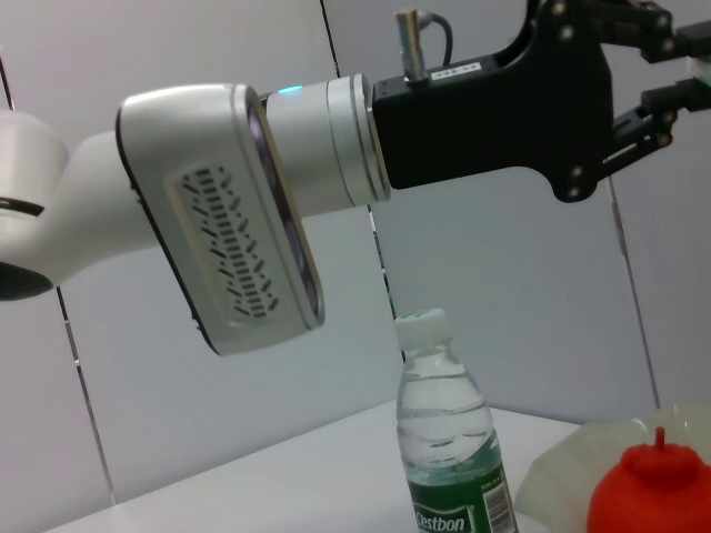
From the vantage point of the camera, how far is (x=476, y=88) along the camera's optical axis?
291 millimetres

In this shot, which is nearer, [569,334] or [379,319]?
[569,334]

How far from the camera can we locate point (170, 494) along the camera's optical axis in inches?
29.61

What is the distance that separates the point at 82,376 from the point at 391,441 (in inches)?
14.02

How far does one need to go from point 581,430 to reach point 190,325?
497mm

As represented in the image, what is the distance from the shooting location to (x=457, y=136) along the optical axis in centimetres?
30.1

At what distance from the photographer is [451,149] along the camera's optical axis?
0.999 feet

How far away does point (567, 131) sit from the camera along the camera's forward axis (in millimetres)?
297

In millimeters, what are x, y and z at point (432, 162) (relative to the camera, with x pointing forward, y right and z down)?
(308, 32, -48)

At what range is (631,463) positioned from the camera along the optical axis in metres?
0.400

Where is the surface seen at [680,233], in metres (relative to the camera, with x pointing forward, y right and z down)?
(0.534, 0.249, -0.027)

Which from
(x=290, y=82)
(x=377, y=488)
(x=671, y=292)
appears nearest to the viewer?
(x=671, y=292)

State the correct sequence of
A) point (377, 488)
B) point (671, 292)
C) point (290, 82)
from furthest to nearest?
point (290, 82), point (377, 488), point (671, 292)

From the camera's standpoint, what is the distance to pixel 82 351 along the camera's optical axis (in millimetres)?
768

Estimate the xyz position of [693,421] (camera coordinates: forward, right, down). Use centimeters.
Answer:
(48.8, 23.7, 11.0)

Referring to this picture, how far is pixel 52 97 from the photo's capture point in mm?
763

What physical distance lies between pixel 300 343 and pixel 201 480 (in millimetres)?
207

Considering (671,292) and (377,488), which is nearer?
(671,292)

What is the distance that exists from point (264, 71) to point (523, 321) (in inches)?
18.13

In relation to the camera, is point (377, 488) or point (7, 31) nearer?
point (377, 488)

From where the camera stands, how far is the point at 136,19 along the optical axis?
0.807 metres

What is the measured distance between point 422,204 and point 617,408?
0.329 meters

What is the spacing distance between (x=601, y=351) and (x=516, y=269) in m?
0.124
